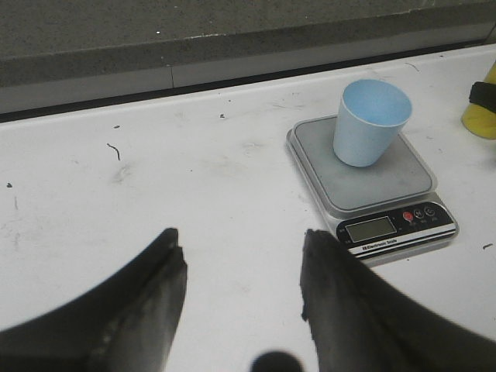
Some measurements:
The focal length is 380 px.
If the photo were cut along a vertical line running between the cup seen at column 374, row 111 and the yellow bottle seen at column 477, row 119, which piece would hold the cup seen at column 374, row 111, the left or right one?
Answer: Left.
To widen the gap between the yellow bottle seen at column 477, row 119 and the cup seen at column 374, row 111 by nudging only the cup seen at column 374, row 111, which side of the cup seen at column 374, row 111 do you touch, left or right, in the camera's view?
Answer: Right.
